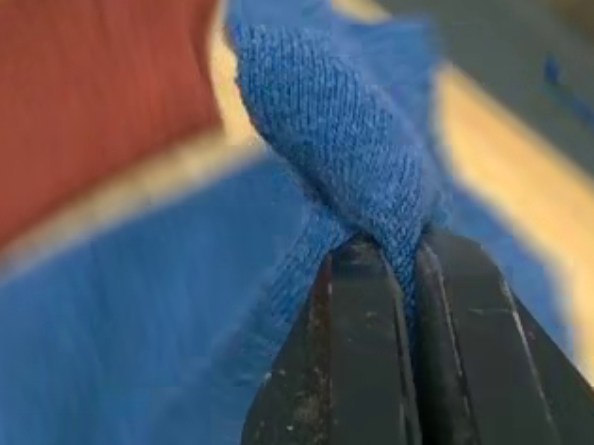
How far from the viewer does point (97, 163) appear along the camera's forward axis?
0.813ft

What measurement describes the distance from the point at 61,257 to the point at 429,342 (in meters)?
0.17

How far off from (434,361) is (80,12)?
9.02 inches

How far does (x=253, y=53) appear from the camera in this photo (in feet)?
0.34

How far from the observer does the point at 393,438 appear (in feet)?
0.20

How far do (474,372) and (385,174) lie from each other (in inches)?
1.43

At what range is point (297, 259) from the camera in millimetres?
115

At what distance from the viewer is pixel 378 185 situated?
9.7 centimetres

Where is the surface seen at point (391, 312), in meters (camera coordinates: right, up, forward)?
(0.010, -0.009, 0.075)

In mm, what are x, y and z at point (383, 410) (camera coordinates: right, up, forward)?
(7, -16, 64)

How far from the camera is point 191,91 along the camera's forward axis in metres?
0.26

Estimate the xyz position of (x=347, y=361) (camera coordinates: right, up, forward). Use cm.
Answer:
(0.5, -1.3, 6.8)

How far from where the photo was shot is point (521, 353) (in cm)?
6.9

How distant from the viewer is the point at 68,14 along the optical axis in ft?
0.86

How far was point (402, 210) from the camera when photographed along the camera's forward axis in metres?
0.10
